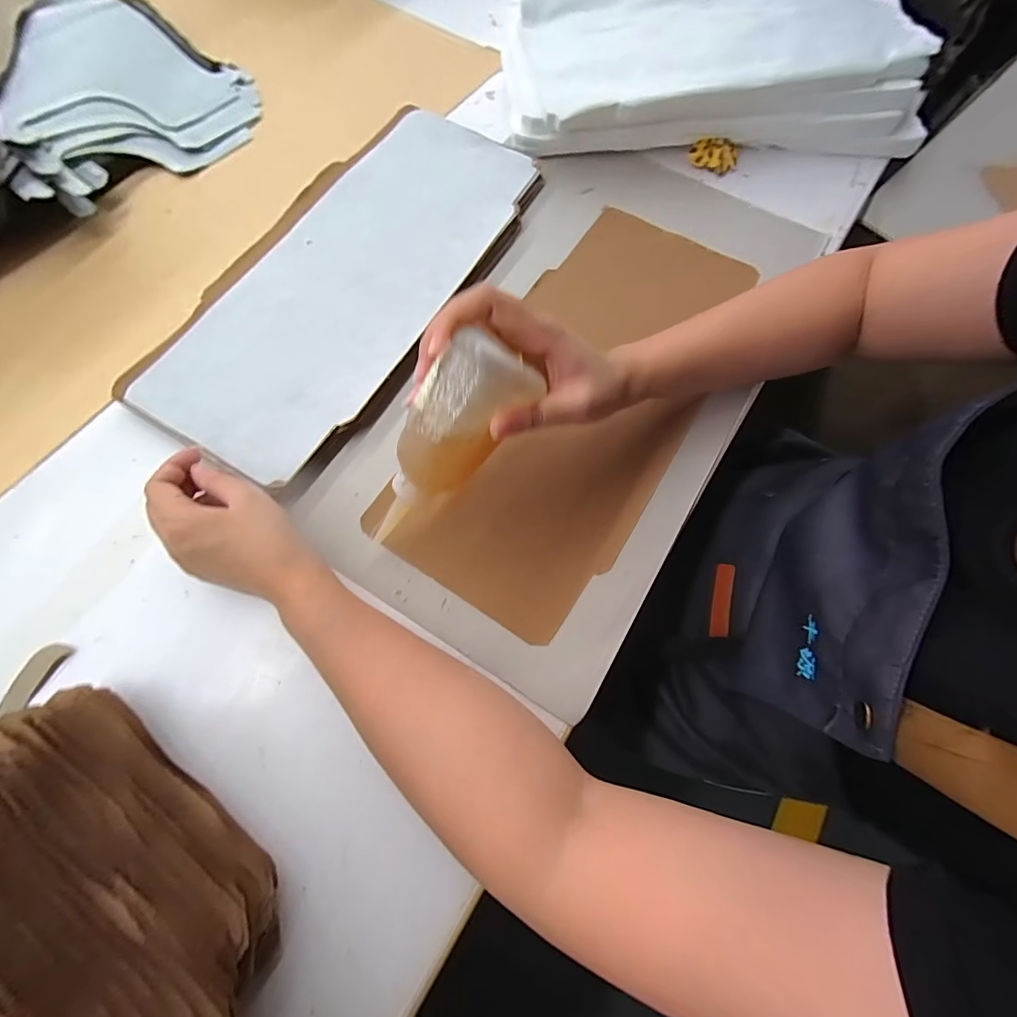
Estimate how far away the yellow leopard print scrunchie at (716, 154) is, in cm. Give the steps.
Edge pixels: (688, 157), (738, 157)
Real span ≈ 5.6 cm
Span in the image = 738 - 688 = 50 px
Focal length ≈ 450 px
Distance = focal length · real span / span in the image = 450 · 5.6 / 50 = 50.4 cm
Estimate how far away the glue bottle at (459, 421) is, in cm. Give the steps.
Edge pixels: (529, 365), (373, 538)
Real span ≈ 14.8 cm
Span in the image = √((529 - 373)² + (538 - 365)²) = 233 px
Distance = focal length · real span / span in the image = 450 · 14.8 / 233 = 28.6 cm
